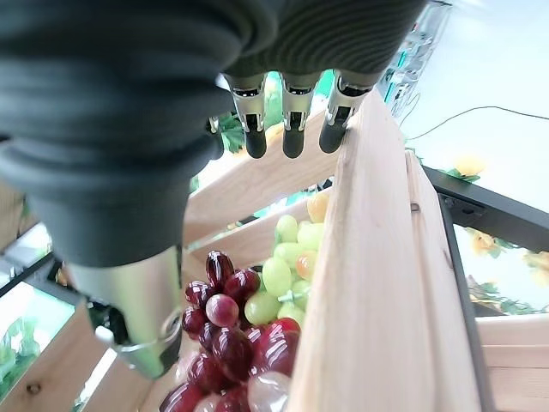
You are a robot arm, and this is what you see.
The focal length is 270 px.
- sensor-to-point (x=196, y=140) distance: 2.5 inches
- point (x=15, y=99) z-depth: 1.8 inches
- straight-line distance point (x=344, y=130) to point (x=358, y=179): 1.8 inches
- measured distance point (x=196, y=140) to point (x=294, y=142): 4.6 inches
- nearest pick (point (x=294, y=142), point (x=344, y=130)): point (x=344, y=130)
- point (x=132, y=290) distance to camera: 3.2 inches
